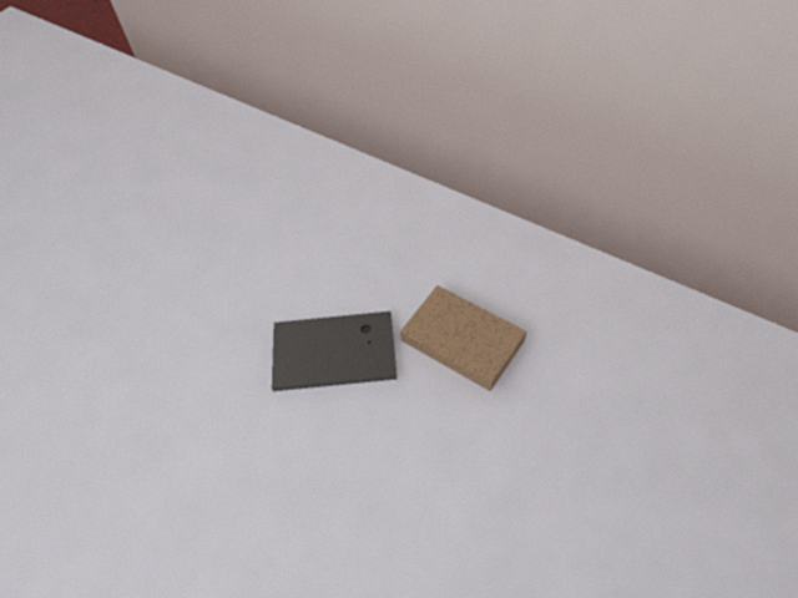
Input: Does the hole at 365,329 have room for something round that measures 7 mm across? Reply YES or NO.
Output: YES
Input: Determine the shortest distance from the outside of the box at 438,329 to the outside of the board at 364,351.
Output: about 8 mm
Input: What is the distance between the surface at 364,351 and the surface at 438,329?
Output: about 89 mm
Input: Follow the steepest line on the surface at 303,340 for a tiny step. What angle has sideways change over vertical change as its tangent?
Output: about 90 deg
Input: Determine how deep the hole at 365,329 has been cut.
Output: about 6 mm
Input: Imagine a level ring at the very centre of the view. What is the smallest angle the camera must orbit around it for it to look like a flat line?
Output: about 55 deg
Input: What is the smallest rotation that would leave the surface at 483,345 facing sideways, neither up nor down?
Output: about 90 deg
